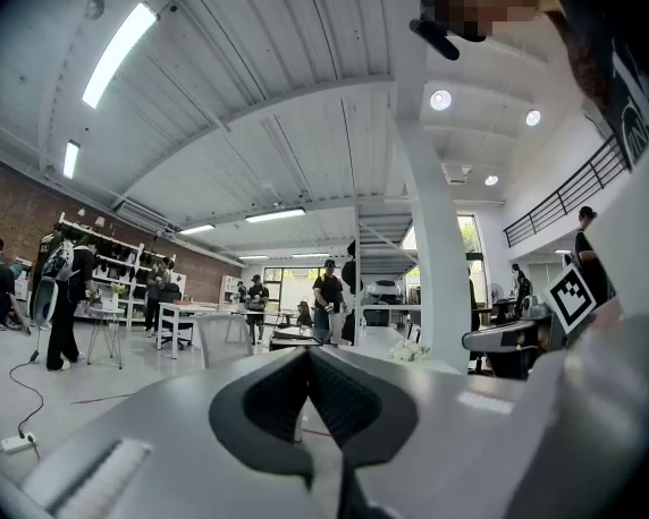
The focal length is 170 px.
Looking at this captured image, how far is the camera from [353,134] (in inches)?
71.23

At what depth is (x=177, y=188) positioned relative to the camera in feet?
8.18

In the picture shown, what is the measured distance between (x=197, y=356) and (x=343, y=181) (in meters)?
3.75

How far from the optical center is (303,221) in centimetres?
404.2

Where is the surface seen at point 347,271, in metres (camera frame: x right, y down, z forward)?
(0.183, 0.093, 1.339)

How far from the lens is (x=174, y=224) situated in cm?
354.8

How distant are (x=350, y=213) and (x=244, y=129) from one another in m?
2.57

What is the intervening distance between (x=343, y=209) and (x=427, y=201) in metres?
2.15

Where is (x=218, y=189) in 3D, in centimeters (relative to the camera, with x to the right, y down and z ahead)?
(-195.7, -132.9, 272.0)

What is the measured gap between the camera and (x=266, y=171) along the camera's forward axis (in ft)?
7.91

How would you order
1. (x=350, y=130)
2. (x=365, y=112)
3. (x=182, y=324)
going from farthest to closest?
1. (x=182, y=324)
2. (x=350, y=130)
3. (x=365, y=112)

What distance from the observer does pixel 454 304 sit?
877 mm

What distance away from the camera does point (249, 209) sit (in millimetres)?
3460

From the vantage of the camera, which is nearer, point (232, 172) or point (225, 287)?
point (232, 172)

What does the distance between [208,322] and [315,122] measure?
2.21 meters

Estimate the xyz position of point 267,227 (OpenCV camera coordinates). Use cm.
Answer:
(-148.8, -85.7, 426.8)

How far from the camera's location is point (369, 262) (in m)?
1.70

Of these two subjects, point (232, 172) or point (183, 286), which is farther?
point (183, 286)

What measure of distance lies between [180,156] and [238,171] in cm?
94.8

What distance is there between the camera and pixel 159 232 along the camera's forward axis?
329.6 cm

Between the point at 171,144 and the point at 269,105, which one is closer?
the point at 269,105

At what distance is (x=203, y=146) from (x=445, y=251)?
2.93 m

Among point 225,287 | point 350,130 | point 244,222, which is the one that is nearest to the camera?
point 350,130
